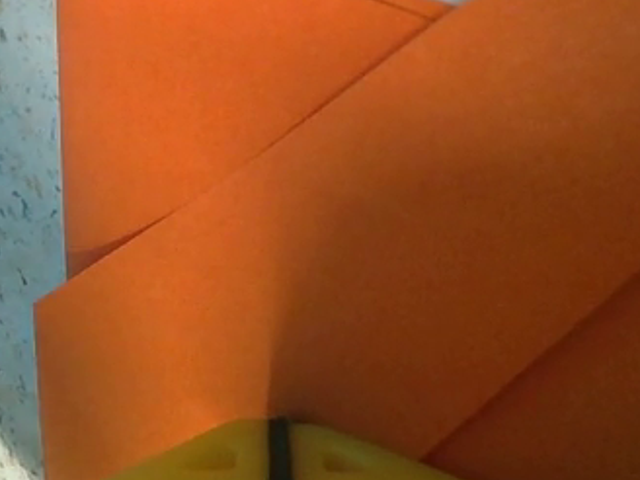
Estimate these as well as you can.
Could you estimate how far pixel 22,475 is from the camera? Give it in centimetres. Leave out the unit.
16.4
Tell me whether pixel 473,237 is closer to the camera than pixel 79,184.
Yes.
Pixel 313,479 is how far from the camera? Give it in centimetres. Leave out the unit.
7.6
